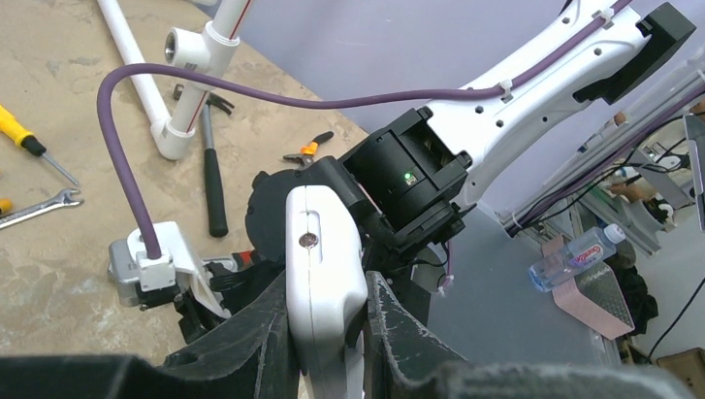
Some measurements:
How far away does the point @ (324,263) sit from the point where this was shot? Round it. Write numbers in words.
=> Four inches.
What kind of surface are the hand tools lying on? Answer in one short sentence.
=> They are lying on a tan, mottled surface.
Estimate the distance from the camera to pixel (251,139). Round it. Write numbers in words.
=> Twenty-four inches.
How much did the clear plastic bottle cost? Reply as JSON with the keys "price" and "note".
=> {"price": null, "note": "The photo doesn't show what the bottle cost."}
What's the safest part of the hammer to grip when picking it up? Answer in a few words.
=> By its black handle.
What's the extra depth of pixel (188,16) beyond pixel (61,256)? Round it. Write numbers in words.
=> Fourteen inches.
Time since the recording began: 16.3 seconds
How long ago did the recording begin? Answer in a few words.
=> 16.3 seconds ago
